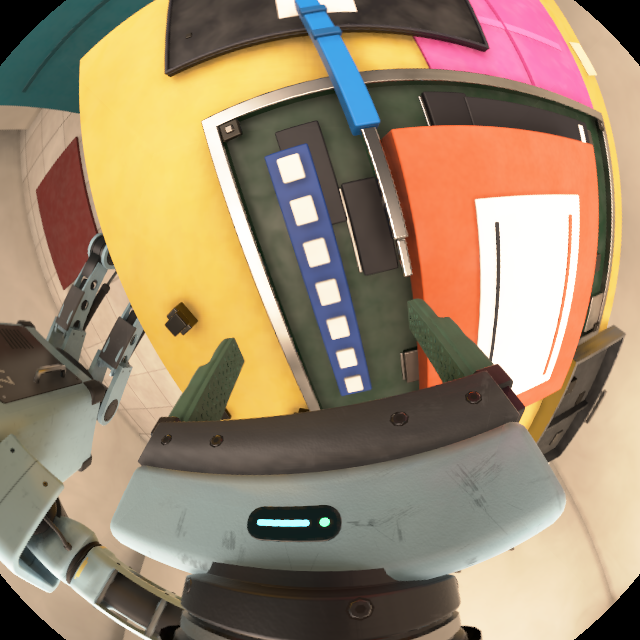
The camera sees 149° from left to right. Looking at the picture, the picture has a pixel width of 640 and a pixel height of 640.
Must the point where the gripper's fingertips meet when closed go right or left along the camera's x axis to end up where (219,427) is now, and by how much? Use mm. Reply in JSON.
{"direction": "left", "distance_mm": 31}

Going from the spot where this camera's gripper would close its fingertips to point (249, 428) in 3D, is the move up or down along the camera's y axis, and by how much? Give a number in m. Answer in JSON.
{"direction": "down", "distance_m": 0.022}

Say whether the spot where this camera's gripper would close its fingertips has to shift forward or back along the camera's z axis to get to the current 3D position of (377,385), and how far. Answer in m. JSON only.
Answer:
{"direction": "forward", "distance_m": 0.150}

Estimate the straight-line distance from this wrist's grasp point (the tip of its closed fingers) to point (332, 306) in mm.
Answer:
95

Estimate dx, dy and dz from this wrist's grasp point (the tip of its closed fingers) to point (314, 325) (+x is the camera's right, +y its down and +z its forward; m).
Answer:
(-0.007, -0.002, 0.110)

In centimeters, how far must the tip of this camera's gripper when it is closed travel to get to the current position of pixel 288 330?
10.5

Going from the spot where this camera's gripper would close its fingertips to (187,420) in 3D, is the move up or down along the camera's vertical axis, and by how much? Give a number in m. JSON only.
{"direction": "down", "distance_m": 0.035}

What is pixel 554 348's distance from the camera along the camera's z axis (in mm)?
211

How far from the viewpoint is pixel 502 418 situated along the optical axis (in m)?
0.044

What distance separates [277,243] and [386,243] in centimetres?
10.2

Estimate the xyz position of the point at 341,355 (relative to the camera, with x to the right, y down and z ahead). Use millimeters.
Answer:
(23, 39, 265)

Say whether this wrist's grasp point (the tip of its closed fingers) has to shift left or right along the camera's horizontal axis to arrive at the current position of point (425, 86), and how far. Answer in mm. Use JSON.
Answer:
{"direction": "right", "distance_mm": 101}

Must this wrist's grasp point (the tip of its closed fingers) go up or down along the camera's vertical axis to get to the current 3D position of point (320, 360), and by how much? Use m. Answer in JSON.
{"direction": "down", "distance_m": 0.039}

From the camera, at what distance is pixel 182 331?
0.258 m

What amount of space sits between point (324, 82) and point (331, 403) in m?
0.361

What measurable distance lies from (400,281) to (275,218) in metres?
0.137

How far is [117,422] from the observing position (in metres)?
1.441

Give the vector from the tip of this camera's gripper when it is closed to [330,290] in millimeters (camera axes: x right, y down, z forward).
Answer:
(9, -36, 79)

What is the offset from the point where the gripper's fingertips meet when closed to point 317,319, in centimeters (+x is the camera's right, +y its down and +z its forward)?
(-0.3, -0.9, 9.8)

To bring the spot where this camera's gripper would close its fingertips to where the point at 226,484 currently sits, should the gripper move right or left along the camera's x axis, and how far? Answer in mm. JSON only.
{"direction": "left", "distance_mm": 23}
